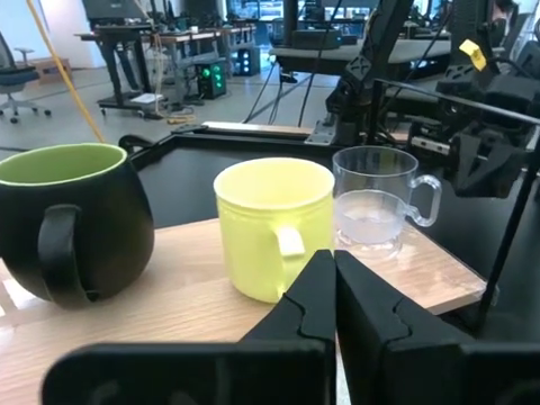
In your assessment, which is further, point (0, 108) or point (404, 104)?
point (0, 108)

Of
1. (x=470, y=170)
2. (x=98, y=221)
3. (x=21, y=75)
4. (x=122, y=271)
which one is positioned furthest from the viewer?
(x=21, y=75)

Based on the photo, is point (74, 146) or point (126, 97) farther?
point (126, 97)

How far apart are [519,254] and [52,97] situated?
5.997 meters

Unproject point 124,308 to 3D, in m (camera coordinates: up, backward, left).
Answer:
(-0.083, -0.292, 0.113)

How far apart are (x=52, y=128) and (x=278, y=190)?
443.1 centimetres

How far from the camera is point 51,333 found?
273 millimetres

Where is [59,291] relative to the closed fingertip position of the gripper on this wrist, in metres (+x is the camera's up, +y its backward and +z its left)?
(-0.034, -0.121, 0.146)

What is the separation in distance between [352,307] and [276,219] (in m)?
0.161

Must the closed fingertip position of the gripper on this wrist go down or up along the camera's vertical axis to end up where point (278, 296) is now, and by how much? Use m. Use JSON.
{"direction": "down", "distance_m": 0.048}

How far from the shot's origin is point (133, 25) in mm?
3917

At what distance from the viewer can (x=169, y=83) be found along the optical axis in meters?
4.852

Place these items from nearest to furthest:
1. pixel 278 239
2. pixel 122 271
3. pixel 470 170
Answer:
pixel 278 239, pixel 122 271, pixel 470 170

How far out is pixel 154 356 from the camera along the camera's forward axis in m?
0.036

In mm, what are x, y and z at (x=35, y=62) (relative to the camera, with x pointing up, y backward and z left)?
(1794, -4908, 2990)

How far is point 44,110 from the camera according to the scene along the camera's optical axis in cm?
464.7

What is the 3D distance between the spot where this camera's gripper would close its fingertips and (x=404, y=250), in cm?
25.5

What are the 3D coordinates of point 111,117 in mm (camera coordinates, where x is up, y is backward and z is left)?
(949, -4226, 1756)

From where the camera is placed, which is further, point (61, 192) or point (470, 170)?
point (470, 170)

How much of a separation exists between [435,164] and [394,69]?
1.996ft

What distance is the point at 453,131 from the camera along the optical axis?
0.432m

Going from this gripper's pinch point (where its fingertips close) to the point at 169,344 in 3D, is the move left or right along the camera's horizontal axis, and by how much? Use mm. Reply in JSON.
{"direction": "left", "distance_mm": 29}

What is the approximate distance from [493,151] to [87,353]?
16.42 inches

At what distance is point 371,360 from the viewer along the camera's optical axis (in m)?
0.065

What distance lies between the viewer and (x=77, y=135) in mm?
3740

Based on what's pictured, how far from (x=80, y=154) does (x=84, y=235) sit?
8.7cm

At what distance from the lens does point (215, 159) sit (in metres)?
0.702
